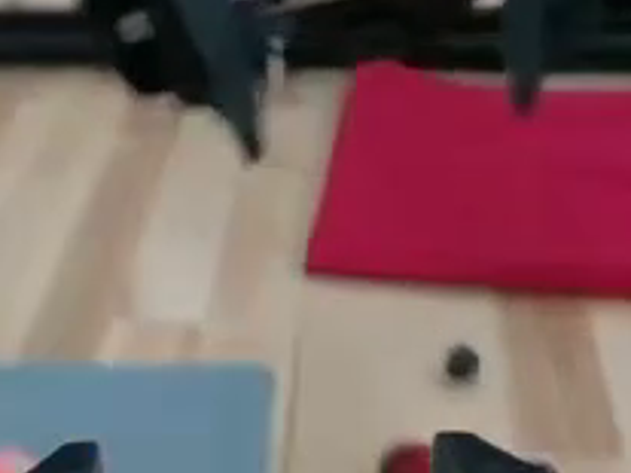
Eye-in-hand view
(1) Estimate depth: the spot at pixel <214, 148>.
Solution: The camera is 61.8 cm from the spot at pixel <214, 148>.
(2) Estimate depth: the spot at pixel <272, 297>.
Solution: The camera is 48.7 cm from the spot at pixel <272, 297>.
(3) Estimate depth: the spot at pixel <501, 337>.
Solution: The camera is 46.6 cm from the spot at pixel <501, 337>.
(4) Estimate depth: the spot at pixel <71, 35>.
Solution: The camera is 73.6 cm from the spot at pixel <71, 35>.
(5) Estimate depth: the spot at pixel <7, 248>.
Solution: The camera is 51.8 cm from the spot at pixel <7, 248>.
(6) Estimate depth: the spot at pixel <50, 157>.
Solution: The camera is 60.4 cm from the spot at pixel <50, 157>.
